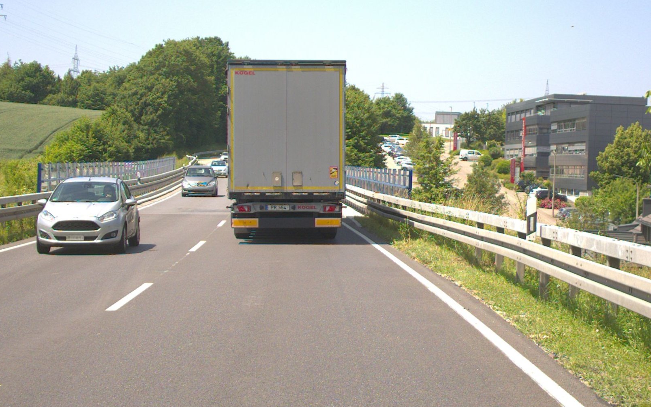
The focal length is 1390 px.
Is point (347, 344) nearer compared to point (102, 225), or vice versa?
point (347, 344)

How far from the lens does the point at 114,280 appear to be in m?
20.0

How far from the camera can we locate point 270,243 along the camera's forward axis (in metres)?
29.8

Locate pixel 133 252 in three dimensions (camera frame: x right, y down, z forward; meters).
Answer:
(-3.65, 0.93, 26.40)

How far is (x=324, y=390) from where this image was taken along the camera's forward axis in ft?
32.3

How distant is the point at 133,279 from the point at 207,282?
1216mm

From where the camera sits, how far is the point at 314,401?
9.44 metres

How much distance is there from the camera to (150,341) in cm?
1283

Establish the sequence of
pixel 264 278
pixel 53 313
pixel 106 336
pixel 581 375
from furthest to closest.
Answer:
1. pixel 264 278
2. pixel 53 313
3. pixel 106 336
4. pixel 581 375

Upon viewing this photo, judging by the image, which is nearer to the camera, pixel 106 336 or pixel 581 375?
pixel 581 375

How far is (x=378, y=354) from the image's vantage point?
11930 mm

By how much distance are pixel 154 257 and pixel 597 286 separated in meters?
13.0

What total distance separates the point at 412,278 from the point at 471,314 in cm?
522

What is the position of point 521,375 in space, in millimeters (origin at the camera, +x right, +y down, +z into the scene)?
(1516, 1320, 10731)

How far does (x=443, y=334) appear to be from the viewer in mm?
13460

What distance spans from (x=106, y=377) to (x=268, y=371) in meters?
1.26

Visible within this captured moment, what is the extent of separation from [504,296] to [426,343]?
213 inches

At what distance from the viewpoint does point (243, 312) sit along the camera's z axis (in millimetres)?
15582

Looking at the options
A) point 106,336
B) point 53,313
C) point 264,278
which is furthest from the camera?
point 264,278

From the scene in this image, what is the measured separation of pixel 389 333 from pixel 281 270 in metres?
8.66

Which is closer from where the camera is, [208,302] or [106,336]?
[106,336]

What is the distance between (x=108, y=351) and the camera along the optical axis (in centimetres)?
1213

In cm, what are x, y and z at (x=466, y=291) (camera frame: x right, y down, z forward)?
(189, 117, 1859)
